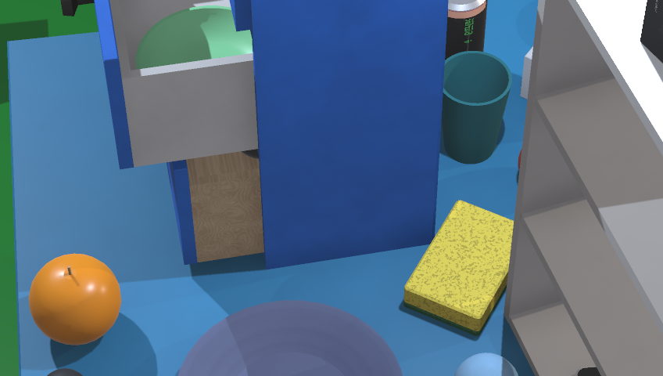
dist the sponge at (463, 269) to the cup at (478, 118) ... 0.15m
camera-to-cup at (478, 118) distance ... 1.68m
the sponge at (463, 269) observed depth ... 1.62m
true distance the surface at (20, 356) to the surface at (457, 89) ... 0.47m
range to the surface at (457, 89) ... 1.73m
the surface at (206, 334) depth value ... 1.59m
